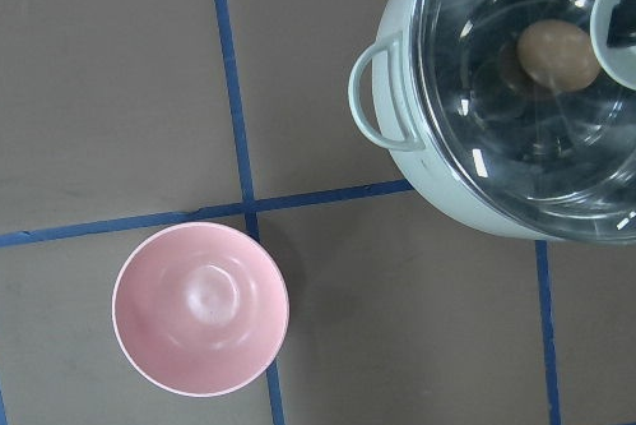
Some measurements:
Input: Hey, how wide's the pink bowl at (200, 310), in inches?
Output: Maybe 5.3 in.
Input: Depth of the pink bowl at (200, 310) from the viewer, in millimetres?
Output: 497 mm.
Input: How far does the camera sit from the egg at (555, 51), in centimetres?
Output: Somewhere near 41.5 cm.
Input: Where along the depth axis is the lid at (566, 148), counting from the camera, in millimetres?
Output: Somewhere near 434 mm.
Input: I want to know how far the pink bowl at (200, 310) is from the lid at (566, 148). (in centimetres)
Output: approx 31.1 cm
